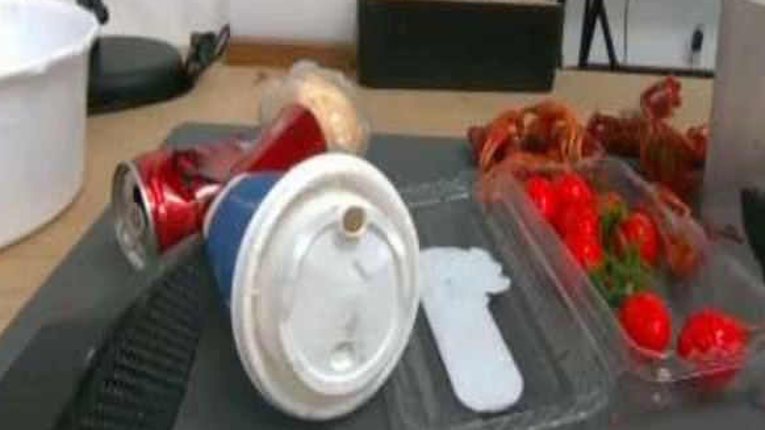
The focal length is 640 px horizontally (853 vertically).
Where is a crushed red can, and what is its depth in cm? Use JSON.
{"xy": [167, 188], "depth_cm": 36.5}
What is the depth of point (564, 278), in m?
0.35
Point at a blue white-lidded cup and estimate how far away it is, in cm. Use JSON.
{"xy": [312, 247], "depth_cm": 27.0}
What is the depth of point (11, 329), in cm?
33.9
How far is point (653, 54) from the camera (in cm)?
285.4
